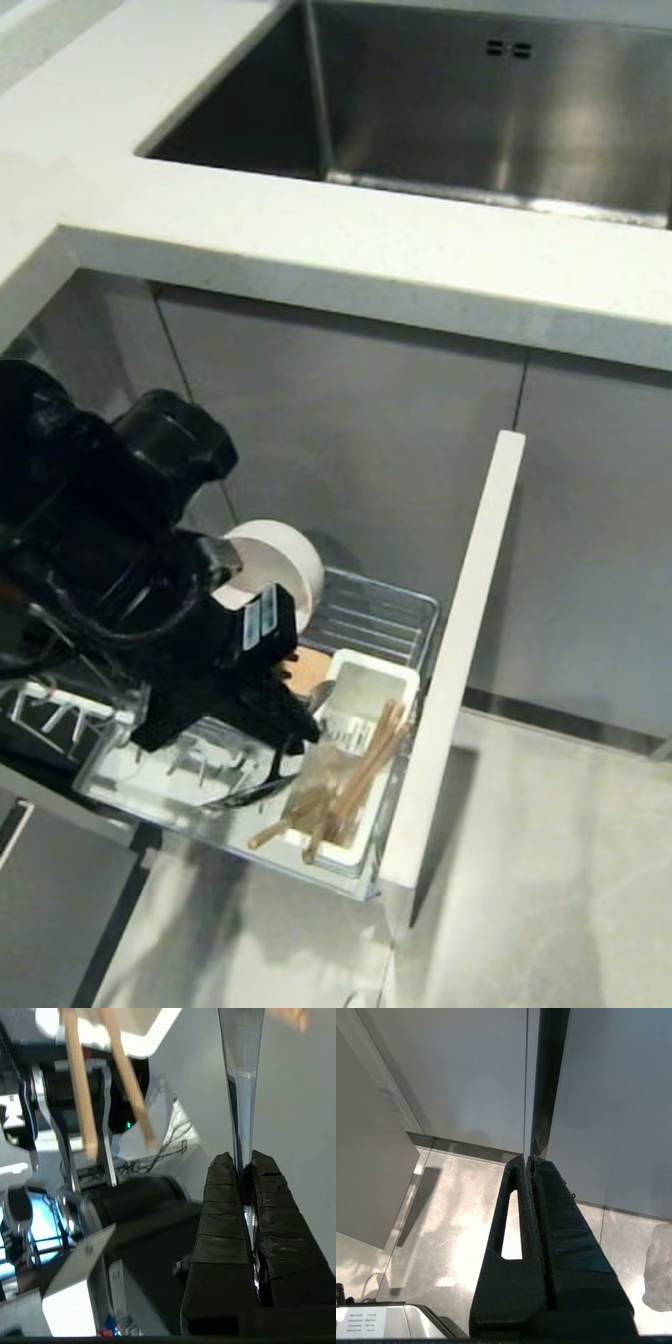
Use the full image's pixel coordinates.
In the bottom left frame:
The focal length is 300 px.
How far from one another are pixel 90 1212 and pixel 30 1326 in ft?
0.603

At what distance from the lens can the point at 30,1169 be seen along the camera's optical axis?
35.03 inches

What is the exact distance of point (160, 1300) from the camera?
0.358 meters

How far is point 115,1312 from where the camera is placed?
1.535 feet

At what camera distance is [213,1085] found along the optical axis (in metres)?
0.226

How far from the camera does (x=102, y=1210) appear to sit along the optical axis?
1.659ft

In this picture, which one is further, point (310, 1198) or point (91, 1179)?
point (91, 1179)

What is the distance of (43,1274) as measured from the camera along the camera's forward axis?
389 mm

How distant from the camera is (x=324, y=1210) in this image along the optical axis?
0.154m

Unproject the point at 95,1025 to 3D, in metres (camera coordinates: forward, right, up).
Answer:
(0.191, -0.043, 0.091)

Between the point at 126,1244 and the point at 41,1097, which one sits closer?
the point at 126,1244

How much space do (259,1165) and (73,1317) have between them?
388 mm

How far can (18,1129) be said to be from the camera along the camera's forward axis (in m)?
0.793

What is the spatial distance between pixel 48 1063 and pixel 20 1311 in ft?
1.506

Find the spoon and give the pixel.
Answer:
[240,1092]

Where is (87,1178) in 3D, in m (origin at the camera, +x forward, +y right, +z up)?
(0.854, -0.211, -0.008)

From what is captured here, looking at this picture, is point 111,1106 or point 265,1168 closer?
point 265,1168

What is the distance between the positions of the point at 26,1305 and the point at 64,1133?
0.499 m
